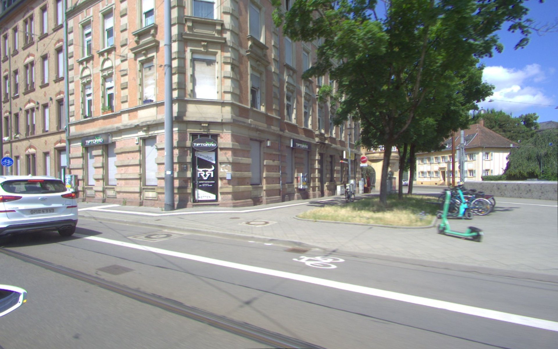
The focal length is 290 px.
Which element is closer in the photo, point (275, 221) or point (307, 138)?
point (275, 221)

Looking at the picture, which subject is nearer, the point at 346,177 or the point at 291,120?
the point at 291,120

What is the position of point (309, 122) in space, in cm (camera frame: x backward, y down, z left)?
(-2183, -425, -232)

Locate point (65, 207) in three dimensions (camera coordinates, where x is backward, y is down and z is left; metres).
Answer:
(-7.16, 0.66, 5.36)

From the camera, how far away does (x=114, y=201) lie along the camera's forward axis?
52.5 feet

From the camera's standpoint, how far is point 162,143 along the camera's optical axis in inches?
536

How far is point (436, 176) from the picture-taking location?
65964 mm

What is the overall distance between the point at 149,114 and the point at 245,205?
253 inches

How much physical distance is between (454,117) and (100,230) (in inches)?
868

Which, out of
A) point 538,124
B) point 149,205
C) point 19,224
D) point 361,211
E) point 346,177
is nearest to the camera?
point 19,224

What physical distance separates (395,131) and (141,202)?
14021 mm

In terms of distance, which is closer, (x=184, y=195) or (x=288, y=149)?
(x=184, y=195)

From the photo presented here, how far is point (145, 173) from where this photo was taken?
14.7m

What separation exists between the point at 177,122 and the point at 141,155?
316cm

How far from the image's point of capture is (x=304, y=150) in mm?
20778

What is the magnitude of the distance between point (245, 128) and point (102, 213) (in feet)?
24.3

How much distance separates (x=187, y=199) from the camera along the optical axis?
13.2 m

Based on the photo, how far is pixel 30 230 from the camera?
6.54 metres

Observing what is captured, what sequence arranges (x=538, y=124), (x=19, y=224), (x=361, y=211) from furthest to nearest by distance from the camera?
(x=538, y=124), (x=361, y=211), (x=19, y=224)

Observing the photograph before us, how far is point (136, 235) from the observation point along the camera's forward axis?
27.0ft

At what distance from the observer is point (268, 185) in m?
16.4

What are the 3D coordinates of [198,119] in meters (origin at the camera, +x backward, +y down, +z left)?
(-13.13, -2.65, 3.70)

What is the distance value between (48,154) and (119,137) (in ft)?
30.7
